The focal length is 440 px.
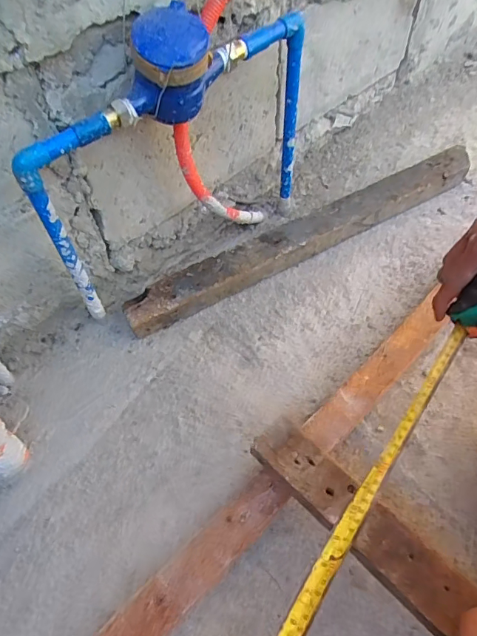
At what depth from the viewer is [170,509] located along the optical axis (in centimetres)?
56.8

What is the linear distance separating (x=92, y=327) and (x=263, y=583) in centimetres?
45.8

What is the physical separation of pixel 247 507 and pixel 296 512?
0.080 metres

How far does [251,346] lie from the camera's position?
0.710m

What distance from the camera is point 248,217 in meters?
0.802

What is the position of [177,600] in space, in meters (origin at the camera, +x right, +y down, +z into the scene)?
(-0.068, 0.317, 0.465)

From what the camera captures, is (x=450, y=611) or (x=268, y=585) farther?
(x=268, y=585)

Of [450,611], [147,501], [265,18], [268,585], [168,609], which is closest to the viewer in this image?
[450,611]

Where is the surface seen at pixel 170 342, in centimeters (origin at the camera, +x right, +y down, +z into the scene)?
(-11.1, 4.4, 71.1)

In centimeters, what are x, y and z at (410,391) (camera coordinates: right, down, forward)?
(26.0, 11.4, 65.3)

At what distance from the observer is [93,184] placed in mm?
614

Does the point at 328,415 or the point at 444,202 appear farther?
the point at 444,202

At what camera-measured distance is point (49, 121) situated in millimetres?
518

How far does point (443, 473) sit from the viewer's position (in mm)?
581

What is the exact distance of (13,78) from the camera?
0.468 metres

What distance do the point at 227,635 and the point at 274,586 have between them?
76mm

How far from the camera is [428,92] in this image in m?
1.103

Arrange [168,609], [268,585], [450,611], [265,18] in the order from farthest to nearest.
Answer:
[265,18] → [268,585] → [168,609] → [450,611]

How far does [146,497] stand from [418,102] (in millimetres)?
1072

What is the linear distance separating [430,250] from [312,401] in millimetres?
389

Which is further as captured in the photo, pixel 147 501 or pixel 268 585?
pixel 147 501

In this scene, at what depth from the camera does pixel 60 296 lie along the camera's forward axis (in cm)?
67.7

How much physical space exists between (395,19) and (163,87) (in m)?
0.662
